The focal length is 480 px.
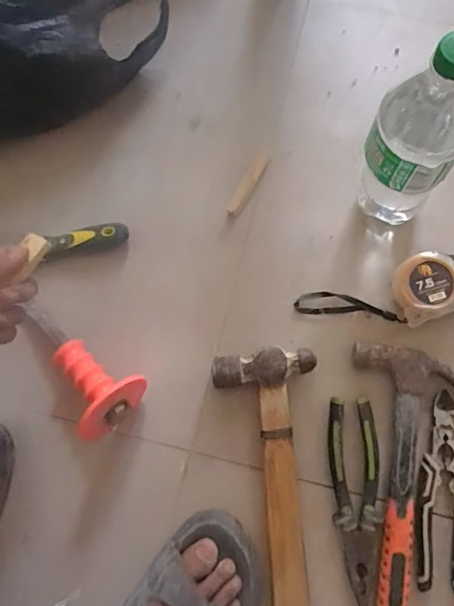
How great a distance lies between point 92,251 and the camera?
22.92 inches

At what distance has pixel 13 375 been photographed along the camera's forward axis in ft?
1.898

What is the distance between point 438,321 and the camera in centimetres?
51.9

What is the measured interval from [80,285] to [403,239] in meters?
0.383

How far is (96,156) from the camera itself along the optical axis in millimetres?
612

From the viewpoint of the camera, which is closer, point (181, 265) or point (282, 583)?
point (282, 583)

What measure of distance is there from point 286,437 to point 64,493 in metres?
0.242

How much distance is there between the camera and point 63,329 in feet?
1.883

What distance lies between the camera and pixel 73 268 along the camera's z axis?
584mm

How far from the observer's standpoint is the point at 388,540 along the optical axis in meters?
0.488

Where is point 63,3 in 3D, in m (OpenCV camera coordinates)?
(-0.180, -0.334, 0.521)

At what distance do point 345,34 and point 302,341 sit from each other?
0.415 m

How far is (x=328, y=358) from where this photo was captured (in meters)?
0.538

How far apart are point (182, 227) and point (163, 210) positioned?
3.4cm

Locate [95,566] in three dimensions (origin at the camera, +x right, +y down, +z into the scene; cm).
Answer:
(-12.5, 25.6, 53.4)

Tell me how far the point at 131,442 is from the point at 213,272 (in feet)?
0.670

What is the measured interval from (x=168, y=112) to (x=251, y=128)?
11.2 cm

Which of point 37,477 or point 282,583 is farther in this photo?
point 37,477

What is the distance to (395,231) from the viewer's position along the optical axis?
0.548 m

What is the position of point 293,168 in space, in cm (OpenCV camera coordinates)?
(8.4, -17.0, 57.9)
